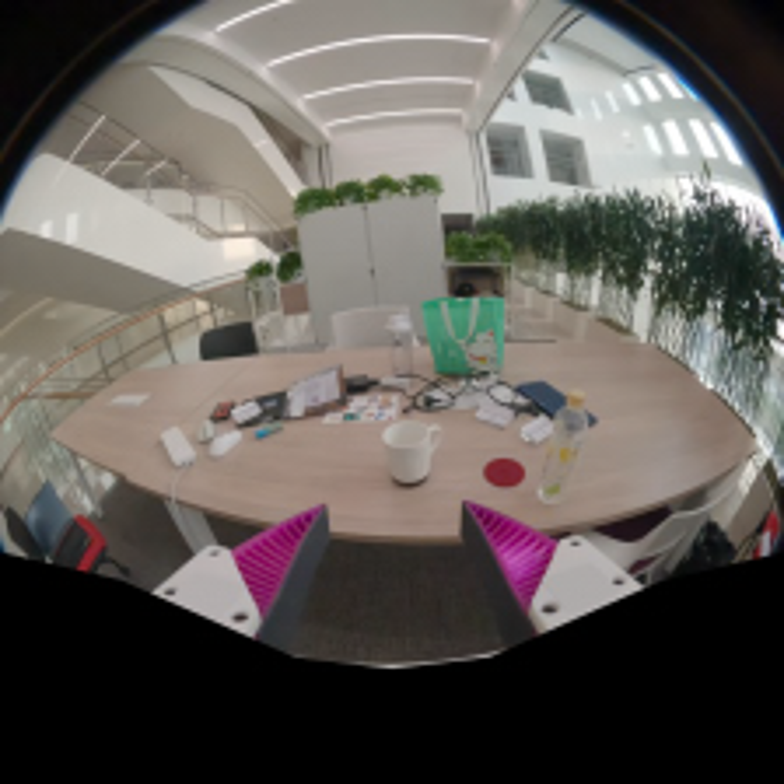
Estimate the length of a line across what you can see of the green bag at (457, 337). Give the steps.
Real size ≈ 24.6 cm
Opposite edges: (428, 337), (502, 337)
Size in pixels = 502 - 428 = 74 px
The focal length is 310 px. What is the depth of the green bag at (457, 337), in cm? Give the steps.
Depth = focal length · real size / size in pixels = 310 · 24.6 / 74 = 103.1 cm
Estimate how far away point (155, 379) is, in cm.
145.4
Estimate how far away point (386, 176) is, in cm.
275.8
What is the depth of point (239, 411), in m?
0.907
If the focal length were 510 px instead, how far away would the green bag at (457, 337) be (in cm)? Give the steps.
Depth = focal length · real size / size in pixels = 510 · 24.6 / 74 = 169.5 cm
